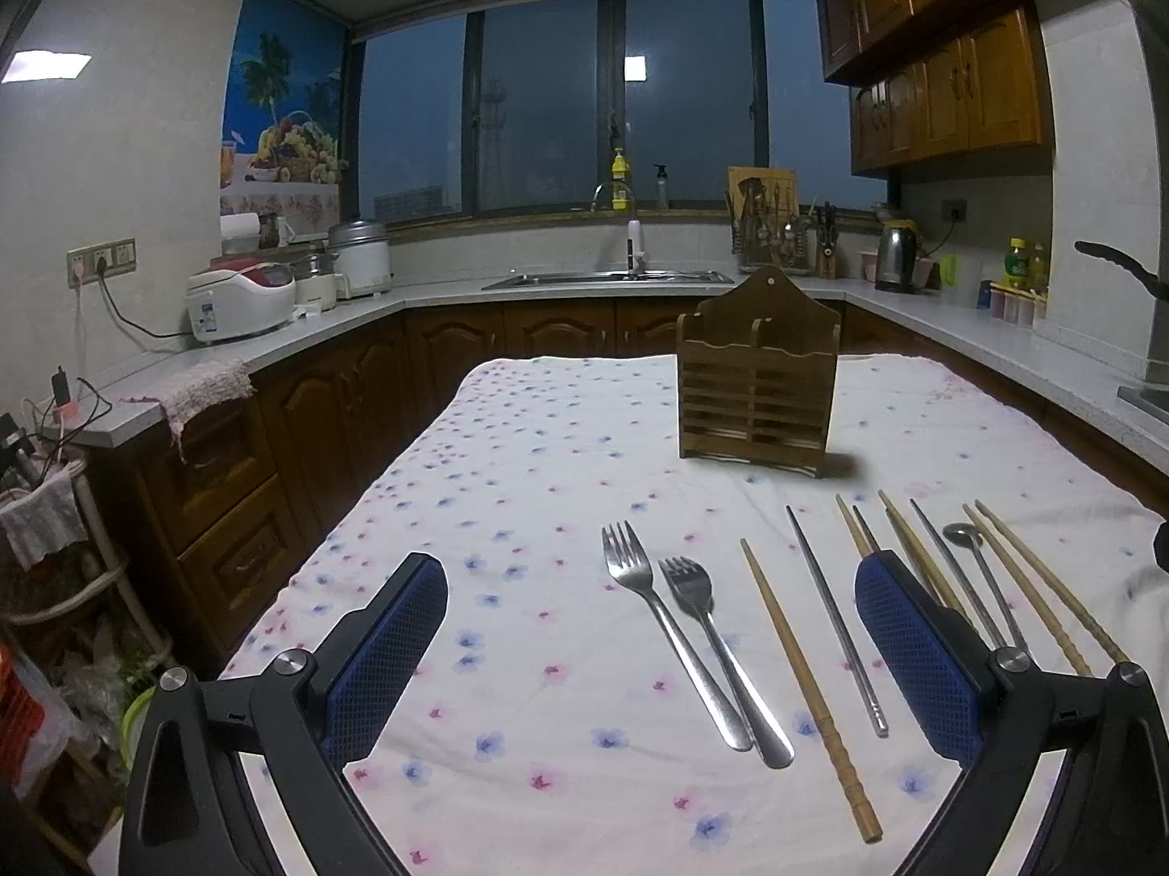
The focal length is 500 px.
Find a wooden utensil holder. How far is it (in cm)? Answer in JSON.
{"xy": [759, 376], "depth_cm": 43.8}
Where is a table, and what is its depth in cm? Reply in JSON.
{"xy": [523, 474], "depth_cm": 45.4}
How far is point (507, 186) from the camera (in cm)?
201.2
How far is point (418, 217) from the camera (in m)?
2.036
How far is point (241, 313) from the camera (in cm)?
95.2
